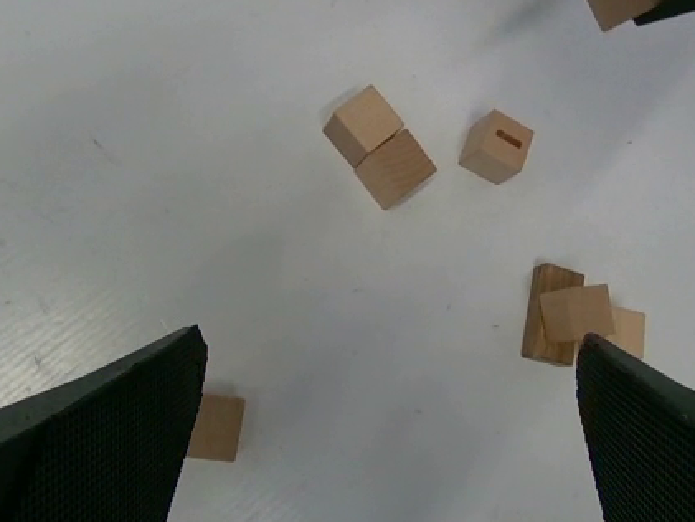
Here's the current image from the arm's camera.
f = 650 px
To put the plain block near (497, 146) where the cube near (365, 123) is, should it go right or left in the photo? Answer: Left.
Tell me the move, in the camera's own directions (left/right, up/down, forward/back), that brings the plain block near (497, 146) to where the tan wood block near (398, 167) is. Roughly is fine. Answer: Left 0.06 meters, down 0.02 meters and back 0.03 meters.
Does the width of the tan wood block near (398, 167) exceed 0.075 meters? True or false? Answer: False.
